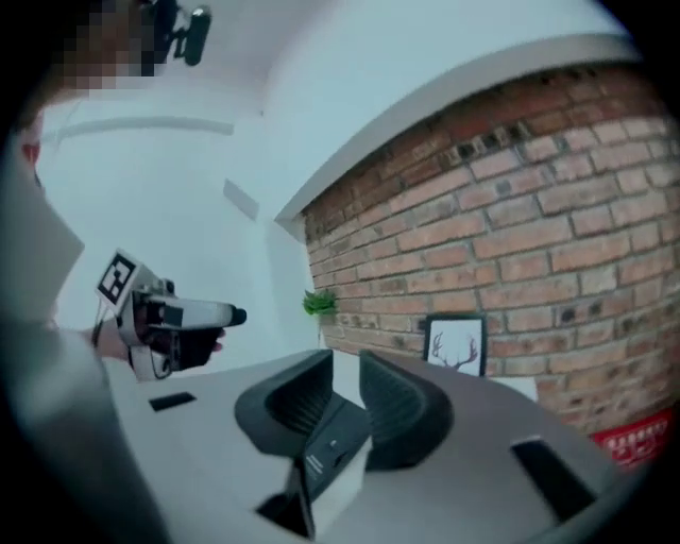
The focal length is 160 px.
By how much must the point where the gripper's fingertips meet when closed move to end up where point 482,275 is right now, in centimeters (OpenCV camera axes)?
(31.9, -3.8, 19.7)

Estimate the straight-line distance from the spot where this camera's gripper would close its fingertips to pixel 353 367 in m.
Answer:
0.559

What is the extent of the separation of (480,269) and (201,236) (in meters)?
1.032

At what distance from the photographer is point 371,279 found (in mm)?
534

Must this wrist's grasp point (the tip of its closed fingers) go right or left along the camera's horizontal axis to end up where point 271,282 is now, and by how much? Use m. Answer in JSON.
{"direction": "left", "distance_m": 0.322}

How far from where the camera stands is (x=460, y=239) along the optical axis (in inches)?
13.18

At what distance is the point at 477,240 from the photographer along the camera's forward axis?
1.006ft

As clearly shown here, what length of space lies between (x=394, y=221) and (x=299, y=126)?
519 millimetres

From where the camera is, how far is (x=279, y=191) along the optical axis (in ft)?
2.035

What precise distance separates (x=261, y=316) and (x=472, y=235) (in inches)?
33.10

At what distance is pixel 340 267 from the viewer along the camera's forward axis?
63.5cm

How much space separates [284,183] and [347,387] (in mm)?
819

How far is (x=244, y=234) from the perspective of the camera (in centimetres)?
71.8

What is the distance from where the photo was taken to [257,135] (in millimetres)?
664

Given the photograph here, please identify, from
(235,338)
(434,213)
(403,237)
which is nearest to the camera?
(434,213)

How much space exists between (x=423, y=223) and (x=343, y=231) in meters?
0.302

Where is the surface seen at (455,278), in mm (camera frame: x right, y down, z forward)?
(266, 24, 350)

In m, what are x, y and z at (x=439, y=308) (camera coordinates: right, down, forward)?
(0.243, 0.104, 0.382)

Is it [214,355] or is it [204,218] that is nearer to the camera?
[214,355]

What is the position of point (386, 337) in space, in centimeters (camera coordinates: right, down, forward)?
(13.2, 22.8, 50.4)

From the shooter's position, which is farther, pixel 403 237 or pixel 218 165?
pixel 218 165

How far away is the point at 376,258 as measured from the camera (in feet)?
1.683

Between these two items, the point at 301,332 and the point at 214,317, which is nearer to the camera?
the point at 214,317

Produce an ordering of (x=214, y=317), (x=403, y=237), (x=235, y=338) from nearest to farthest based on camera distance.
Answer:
(x=214, y=317) < (x=403, y=237) < (x=235, y=338)

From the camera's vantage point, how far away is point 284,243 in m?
0.732

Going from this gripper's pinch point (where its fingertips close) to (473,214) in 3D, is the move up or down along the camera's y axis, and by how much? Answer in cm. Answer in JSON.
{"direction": "up", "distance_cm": 18.1}

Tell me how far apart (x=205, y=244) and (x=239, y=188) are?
1.007 feet
